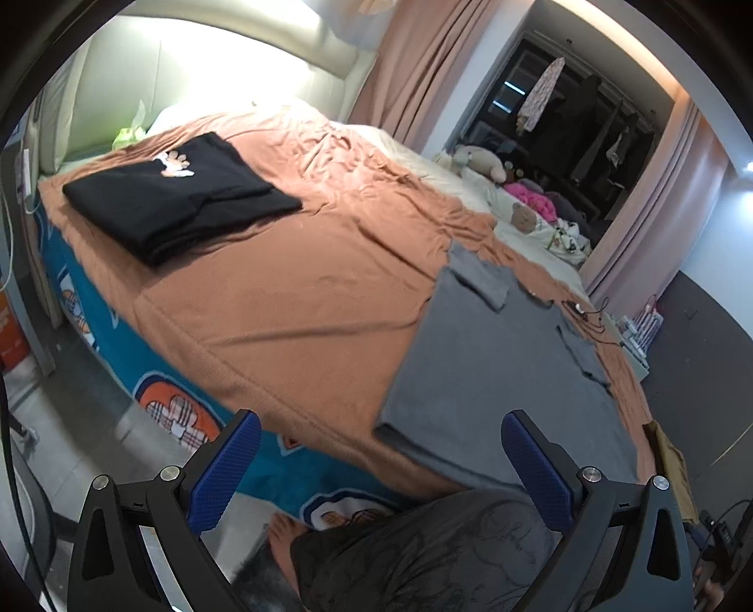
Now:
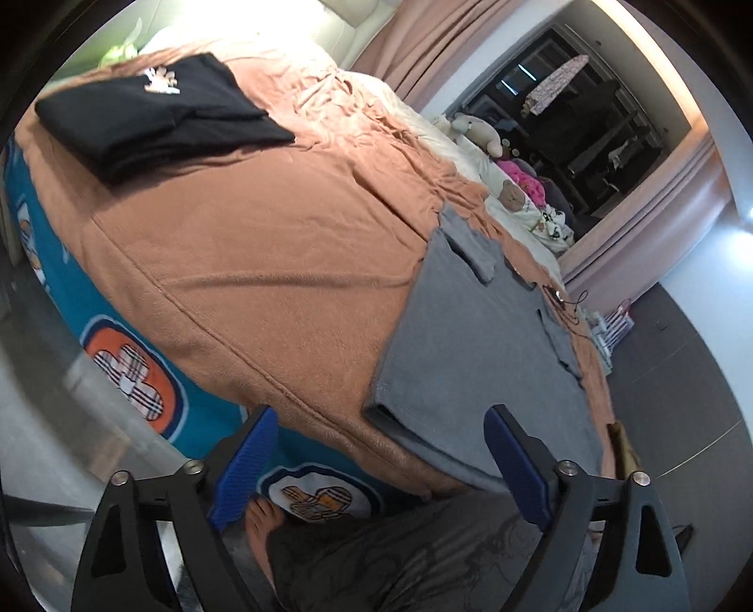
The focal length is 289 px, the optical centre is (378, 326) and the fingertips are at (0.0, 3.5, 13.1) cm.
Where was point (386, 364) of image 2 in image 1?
[391, 392]
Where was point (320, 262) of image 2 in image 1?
[333, 315]
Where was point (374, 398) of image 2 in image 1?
[380, 419]
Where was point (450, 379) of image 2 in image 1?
[458, 400]
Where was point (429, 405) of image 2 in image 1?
[437, 424]
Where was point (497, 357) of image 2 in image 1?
[508, 377]
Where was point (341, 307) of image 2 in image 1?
[353, 350]
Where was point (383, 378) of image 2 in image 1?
[389, 403]
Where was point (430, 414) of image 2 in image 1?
[438, 432]
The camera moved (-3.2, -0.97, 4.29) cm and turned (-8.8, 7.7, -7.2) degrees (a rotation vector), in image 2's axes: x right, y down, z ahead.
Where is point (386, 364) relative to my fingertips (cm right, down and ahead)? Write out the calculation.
Match in image 1: (391, 392)
Lens distortion: small
Corrected for the turn = (391, 392) rotated by (8.8, -7.7, 7.2) degrees = (347, 345)
Disparity in x = 347 - 386 = -39 px
Pixels from centre = 347 - 378 = -31 px
Depth = (focal length × move right - pixels from centre × move ahead) / disparity = (289 × (-3.2) - (-31) × 4.29) / (-39) = (-924.8 - (-132.99)) / (-39) = -791.81 / (-39) = 20.3 cm
Right of the camera = (x - centre x) × depth / focal length = (386 - 378) × 20.3 / 289 = 0.6 cm
Down from the camera = (y - centre y) × depth / focal length = (364 - 326) × 20.3 / 289 = 2.7 cm
From the fingertips = (right, down, depth) - fingertips = (0.6, 2.7, 20.3) - (0.0, 3.5, 13.1) = (0.6, -0.8, 7.2) cm
Between the fingers? no
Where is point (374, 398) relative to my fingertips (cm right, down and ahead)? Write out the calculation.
Match in image 1: (380, 419)
Lens distortion: small
Corrected for the turn = (380, 419) rotated by (8.8, -7.7, 7.2) degrees = (333, 370)
Disparity in x = 333 - 374 = -41 px
Pixels from centre = 333 - 378 = -45 px
Depth = (focal length × move right - pixels from centre × move ahead) / disparity = (289 × (-3.2) - (-45) × 4.29) / (-41) = (-924.8 - (-193.05)) / (-41) = -731.75 / (-41) = 17.8 cm
Right of the camera = (x - centre x) × depth / focal length = (374 - 378) × 17.8 / 289 = -0.2 cm
Down from the camera = (y - centre y) × depth / focal length = (398 - 326) × 17.8 / 289 = 4.4 cm
From the fingertips = (right, down, depth) - fingertips = (-0.2, 4.4, 17.8) - (0.0, 3.5, 13.1) = (-0.2, 0.9, 4.7) cm
Between the fingers? no
